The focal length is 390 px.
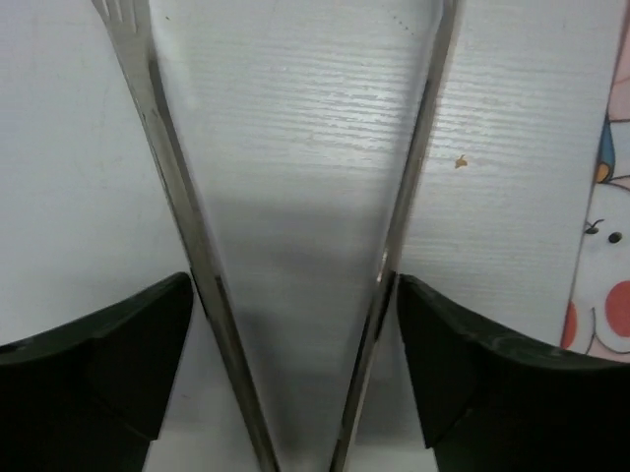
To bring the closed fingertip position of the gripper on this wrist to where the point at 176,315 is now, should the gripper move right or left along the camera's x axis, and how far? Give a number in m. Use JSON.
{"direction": "left", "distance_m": 0.040}

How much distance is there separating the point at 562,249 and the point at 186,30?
16.6 centimetres

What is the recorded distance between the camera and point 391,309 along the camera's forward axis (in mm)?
155

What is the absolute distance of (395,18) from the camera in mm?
139

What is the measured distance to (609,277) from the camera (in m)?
0.15

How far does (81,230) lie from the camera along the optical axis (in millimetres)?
158

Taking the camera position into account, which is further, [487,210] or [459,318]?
[487,210]

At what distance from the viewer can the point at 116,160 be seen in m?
0.15

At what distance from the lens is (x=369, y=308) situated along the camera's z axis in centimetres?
15.5

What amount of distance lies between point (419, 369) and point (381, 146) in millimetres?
81

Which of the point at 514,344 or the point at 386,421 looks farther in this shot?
the point at 386,421

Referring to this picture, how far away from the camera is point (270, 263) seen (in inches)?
6.11

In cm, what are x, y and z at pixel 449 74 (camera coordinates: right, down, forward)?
(5.2, -6.1, 14.1)

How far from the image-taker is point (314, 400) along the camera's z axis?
16.3 cm

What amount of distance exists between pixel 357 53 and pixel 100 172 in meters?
0.11

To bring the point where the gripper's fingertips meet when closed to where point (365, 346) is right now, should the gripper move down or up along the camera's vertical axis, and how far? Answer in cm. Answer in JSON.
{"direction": "down", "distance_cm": 2.7}

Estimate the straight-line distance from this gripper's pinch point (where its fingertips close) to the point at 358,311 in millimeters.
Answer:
29

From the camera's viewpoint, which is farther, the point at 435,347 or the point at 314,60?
the point at 314,60

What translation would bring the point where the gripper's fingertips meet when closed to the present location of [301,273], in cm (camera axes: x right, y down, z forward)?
(0.3, -0.3, 0.6)

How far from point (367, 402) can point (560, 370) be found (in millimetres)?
119

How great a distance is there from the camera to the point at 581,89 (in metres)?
0.14

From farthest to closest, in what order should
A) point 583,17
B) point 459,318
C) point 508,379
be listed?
point 583,17
point 459,318
point 508,379

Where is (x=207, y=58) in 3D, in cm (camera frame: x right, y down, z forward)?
(-3.8, -6.9, 14.5)

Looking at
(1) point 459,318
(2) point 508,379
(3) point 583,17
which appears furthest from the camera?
(3) point 583,17

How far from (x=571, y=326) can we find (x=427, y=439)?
8.3 cm

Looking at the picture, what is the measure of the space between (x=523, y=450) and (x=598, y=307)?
0.11 meters

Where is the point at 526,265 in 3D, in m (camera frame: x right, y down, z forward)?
(0.085, 0.010, 0.149)
